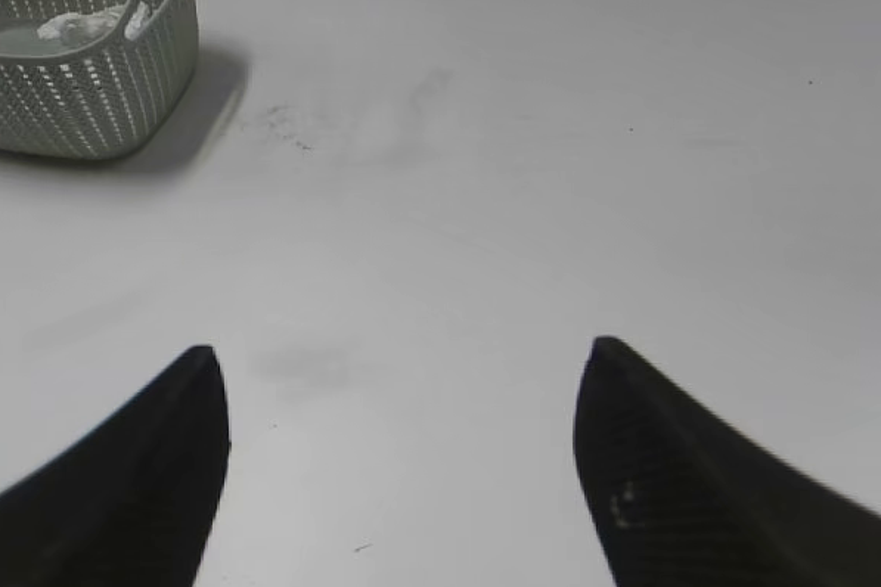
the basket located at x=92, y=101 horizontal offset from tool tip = 171 millimeters to the left
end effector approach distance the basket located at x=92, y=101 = 315 millimeters
